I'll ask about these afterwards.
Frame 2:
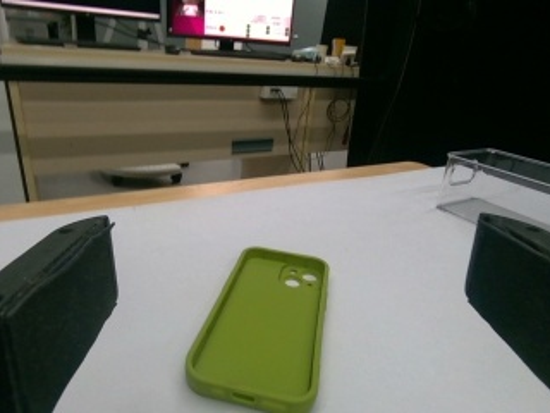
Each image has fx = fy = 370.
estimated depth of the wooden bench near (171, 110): 141.6 centimeters
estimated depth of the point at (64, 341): 6.7 centimeters
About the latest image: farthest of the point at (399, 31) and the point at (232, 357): the point at (399, 31)
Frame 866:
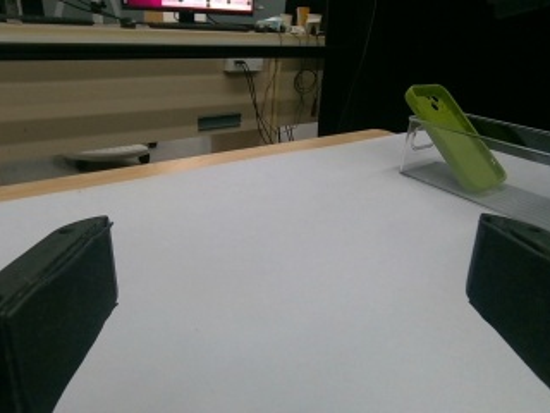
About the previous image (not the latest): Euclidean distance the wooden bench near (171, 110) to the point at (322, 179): 97.2 centimeters
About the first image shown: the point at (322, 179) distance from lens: 63.8 centimeters
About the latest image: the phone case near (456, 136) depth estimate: 42.0 centimeters
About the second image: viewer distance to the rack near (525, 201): 38.9 centimeters
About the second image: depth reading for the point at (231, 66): 151.5 centimeters
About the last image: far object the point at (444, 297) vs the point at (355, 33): the point at (355, 33)
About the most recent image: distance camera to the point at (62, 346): 6.7 centimeters
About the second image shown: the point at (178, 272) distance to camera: 26.5 centimeters
